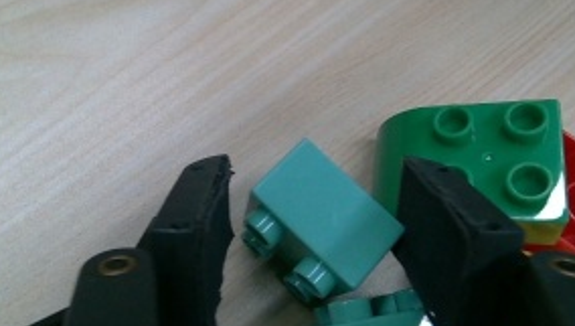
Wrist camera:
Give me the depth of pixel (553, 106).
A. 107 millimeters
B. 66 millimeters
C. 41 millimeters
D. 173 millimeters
A
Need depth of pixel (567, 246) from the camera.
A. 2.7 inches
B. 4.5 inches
B
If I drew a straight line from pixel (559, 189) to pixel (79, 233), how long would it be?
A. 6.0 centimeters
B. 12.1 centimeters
B
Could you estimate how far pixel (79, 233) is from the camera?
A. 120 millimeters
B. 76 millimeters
A
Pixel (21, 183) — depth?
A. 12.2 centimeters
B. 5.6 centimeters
A
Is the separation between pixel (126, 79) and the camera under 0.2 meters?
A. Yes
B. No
A
